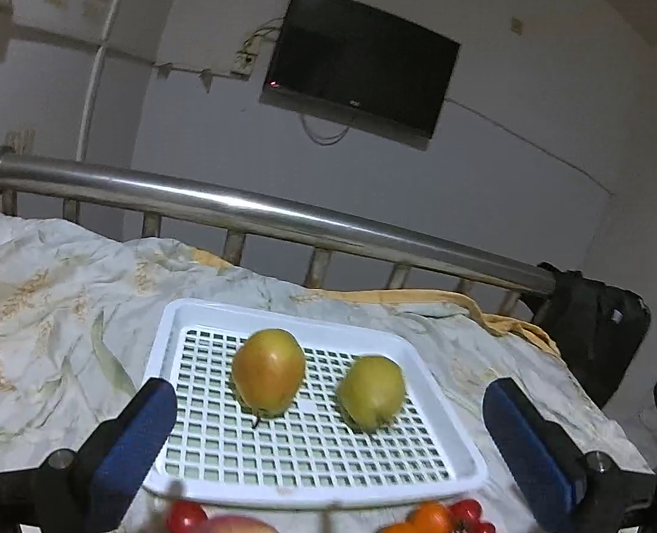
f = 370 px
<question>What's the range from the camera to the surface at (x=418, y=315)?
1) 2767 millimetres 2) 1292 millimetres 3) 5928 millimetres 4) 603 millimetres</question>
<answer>4)</answer>
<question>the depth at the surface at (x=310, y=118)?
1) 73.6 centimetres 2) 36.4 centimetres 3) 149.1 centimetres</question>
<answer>3)</answer>
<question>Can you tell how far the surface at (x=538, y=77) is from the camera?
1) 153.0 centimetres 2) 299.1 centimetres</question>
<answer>1)</answer>
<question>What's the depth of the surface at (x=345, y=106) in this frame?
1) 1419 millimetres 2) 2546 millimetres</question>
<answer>1)</answer>
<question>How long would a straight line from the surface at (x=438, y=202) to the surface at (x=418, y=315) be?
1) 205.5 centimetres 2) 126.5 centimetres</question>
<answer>2)</answer>
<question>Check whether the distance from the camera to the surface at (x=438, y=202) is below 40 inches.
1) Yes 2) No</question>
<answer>2)</answer>
